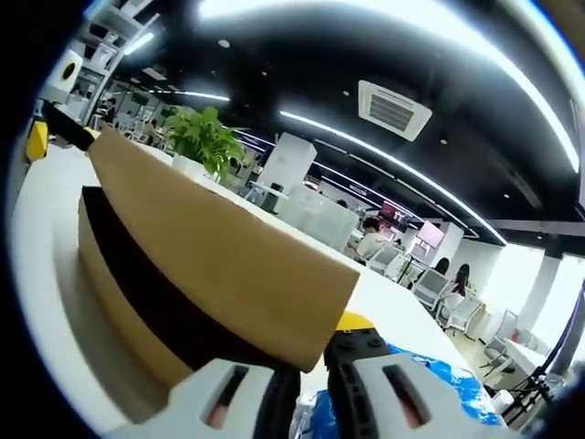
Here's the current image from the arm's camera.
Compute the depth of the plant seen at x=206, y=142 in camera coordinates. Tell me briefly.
Estimated at 0.56 m.
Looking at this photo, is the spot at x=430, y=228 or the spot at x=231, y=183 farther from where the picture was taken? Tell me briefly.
The farther one is the spot at x=231, y=183.
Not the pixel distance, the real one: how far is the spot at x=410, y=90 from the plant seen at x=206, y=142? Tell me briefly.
I get 2.27 m.
